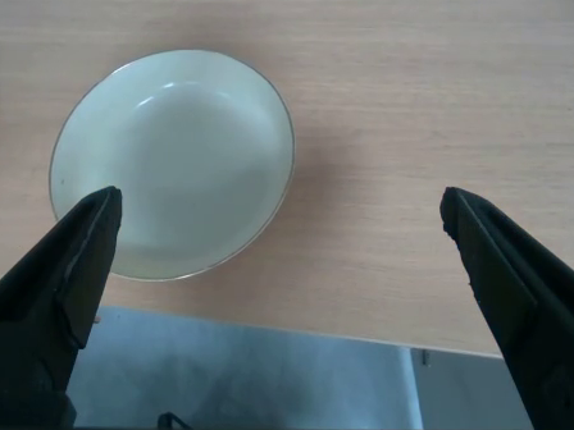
Seen from the camera, the shallow bowl at (171, 164) lies at a depth of 231 millimeters.
The distance separating pixel (333, 206) and the shallow bowl at (171, 164) is roughly 92 millimeters.
Pixel (501, 53) sits 251 millimeters from the camera.
Pixel (32, 207) lies at roughly 225 millimeters from the camera.
Pixel (247, 315) has a depth from the camera of 200 millimeters.
Of the two, pixel (333, 206) and pixel (0, 27), the one nearest the camera is pixel (333, 206).
The distance between the lens and pixel (259, 71) is 253 millimeters.
A string stretched from pixel (501, 53) to pixel (259, 71) would measure 140 millimeters.
